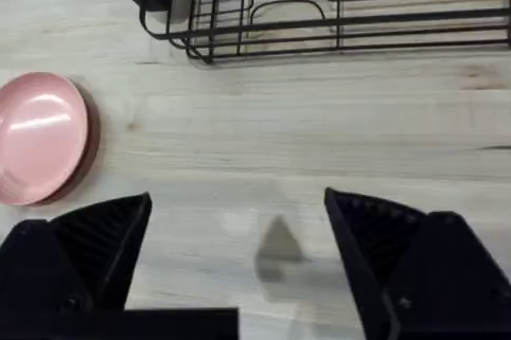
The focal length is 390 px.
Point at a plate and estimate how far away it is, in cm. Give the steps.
Position in the image: (31, 132)
Opposite edges: (5, 202), (54, 75)
Apparent span = √((54 − 5)² + (202 − 75)²) = 136 px
Real span ≈ 17.5 cm
Depth = focal length × real span ÷ apparent span = 390 × 17.5 ÷ 136 = 50.2 cm
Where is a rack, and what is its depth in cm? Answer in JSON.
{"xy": [235, 17], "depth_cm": 46.9}
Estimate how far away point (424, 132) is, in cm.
38.9
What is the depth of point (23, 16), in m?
0.564
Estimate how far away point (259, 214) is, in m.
0.416
